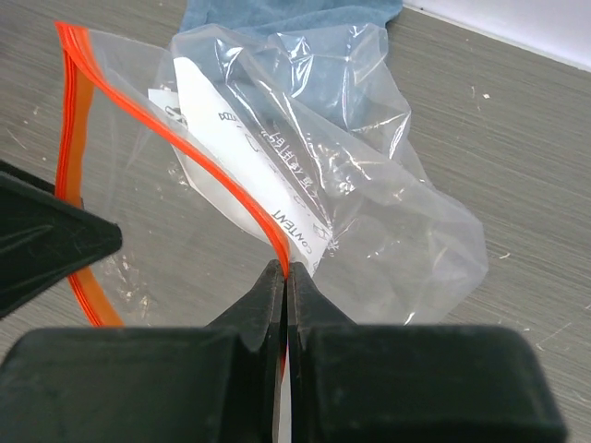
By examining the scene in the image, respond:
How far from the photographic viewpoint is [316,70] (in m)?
0.40

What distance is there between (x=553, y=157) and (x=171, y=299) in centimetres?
44.8

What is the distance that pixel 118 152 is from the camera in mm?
386

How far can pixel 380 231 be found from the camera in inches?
12.94

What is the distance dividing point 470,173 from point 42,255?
40.2 cm

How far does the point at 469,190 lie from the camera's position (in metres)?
0.39

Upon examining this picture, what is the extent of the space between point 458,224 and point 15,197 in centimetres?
34.6

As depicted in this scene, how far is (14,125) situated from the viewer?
39.2 cm

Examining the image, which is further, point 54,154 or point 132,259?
point 54,154

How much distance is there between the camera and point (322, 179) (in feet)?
1.12

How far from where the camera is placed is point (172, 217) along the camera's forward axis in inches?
14.21

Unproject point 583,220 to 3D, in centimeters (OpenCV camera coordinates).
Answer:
(31.6, -0.6, 38.7)

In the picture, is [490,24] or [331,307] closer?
[331,307]

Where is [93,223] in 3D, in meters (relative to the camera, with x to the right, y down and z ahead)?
(-0.086, -0.001, 0.157)

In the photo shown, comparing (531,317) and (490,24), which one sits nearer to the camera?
(531,317)

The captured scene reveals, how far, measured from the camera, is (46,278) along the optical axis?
14.5 cm

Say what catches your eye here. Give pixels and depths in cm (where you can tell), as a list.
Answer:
- bag [388, 212]: 33.4 cm
- white printed label [240, 138]: 16.4 cm
- zipper strip [222, 180]

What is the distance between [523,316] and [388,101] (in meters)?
0.26
